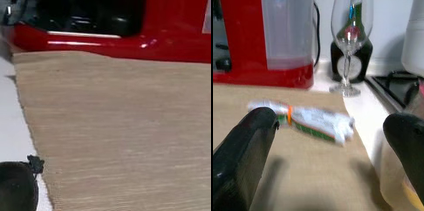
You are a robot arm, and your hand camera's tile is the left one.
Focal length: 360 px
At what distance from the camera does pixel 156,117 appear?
~287 mm
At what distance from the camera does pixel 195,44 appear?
~402 mm
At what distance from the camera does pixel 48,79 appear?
~336 mm
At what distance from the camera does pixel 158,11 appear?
~380 mm
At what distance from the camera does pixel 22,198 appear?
~90 mm
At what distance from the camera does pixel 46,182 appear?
~189 mm
